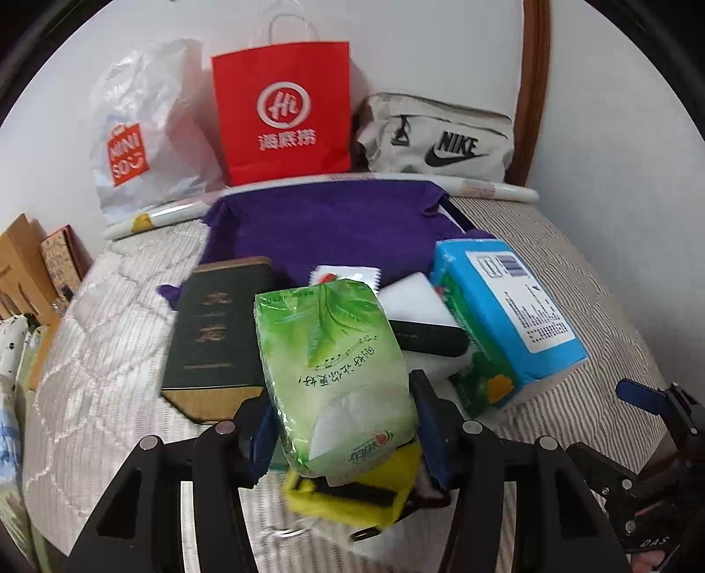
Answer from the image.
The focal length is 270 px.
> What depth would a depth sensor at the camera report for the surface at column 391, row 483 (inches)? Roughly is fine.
Approximately 5 inches
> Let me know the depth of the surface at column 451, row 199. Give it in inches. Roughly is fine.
Approximately 18 inches
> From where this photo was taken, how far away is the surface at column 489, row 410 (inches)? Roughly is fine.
Approximately 7 inches
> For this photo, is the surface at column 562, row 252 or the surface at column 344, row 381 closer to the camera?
The surface at column 344, row 381
